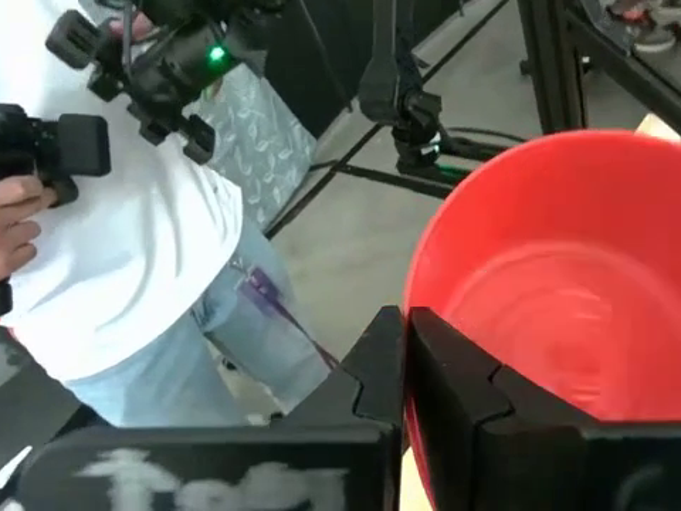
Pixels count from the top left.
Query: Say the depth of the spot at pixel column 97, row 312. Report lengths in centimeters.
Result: 66 centimeters.
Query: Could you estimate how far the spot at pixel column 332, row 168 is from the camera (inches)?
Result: 94 inches.
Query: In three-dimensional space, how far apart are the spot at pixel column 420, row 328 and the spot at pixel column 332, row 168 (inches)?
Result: 93 inches.
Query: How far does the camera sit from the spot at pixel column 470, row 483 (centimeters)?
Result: 7 centimeters.
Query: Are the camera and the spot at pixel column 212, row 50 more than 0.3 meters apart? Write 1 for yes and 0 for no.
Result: 1
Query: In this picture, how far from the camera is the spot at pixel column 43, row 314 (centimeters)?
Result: 64 centimeters.
